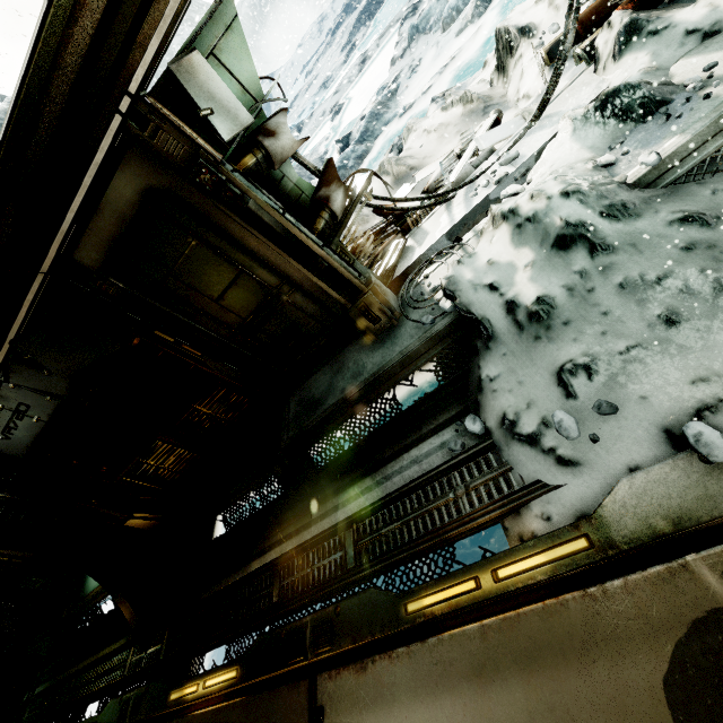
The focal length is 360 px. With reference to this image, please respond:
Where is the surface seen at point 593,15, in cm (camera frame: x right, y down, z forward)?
(247, -369, 385)

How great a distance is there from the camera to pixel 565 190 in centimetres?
259

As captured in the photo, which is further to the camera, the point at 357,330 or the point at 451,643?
the point at 357,330

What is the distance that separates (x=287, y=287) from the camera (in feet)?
12.6

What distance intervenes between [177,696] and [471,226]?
19.8ft

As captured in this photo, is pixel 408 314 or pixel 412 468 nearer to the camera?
pixel 412 468

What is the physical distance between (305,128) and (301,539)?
80.8ft

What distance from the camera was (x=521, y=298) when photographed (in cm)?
271

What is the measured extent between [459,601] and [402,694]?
2.43 feet

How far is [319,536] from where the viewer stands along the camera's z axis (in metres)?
3.69

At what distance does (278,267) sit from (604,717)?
151 inches

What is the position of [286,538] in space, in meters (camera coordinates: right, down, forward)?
(-0.85, 2.00, 4.10)

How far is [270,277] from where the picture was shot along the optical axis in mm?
3736

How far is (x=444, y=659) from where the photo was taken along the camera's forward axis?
2.35 metres

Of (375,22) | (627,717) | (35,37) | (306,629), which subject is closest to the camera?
(627,717)

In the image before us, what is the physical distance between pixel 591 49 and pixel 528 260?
236 centimetres

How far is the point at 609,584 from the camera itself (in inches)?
76.7

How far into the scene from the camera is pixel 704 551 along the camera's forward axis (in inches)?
69.2

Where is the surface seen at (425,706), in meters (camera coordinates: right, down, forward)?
(0.41, 2.19, 2.30)

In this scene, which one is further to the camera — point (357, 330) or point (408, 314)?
point (357, 330)

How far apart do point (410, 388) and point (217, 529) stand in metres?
4.75

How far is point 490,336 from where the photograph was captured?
114 inches

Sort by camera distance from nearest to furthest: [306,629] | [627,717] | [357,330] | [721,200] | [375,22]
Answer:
[627,717] < [721,200] < [306,629] < [357,330] < [375,22]
